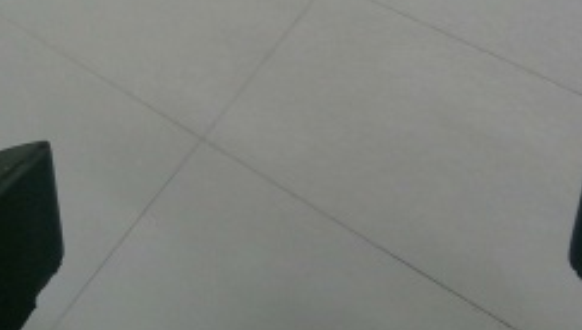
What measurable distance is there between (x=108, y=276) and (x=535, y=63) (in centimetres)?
18.2

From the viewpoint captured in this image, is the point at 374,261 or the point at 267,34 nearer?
the point at 374,261

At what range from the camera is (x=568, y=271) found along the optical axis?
0.587 feet

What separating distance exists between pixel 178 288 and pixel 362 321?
6.3 centimetres

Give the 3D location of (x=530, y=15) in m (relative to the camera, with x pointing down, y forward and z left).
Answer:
(-0.063, 0.219, -0.100)

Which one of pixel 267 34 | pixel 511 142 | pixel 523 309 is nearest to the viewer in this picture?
pixel 523 309

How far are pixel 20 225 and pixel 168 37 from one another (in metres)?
0.158

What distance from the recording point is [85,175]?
0.197 metres

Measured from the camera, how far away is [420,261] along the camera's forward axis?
182 millimetres

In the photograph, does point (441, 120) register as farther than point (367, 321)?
Yes

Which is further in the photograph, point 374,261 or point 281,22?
point 281,22

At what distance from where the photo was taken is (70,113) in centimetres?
20.8

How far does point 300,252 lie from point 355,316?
0.028 metres

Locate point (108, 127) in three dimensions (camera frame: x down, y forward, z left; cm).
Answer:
(-1.5, 20.5, 7.3)

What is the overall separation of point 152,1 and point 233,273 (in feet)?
0.422

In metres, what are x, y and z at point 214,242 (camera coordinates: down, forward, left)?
(0.027, 0.186, 0.027)

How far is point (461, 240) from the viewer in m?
0.184

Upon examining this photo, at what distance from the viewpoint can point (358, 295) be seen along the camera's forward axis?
0.585ft

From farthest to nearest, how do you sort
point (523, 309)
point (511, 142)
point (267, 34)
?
point (267, 34) > point (511, 142) > point (523, 309)

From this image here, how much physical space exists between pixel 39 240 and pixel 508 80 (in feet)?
0.601

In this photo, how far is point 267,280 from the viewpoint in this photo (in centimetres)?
18.1

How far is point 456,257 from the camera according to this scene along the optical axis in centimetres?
18.2

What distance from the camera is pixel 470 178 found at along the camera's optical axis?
0.632 ft
